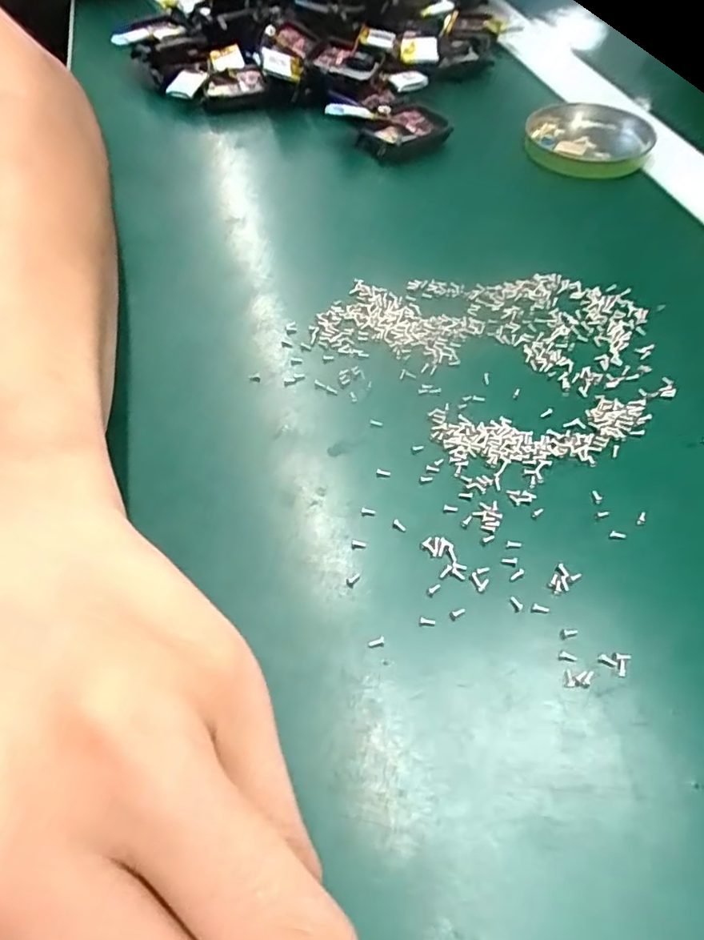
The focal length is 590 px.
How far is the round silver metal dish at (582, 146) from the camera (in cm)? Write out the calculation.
Edges: (524, 137), (656, 142)
Real size ≈ 7.1 cm
Apparent size = sqrt((656 - 524)^2 + (142 - 137)^2) = 132 px
Distance = focal length * real size / apparent size = 590 * 7.1 / 132 = 31.7 cm
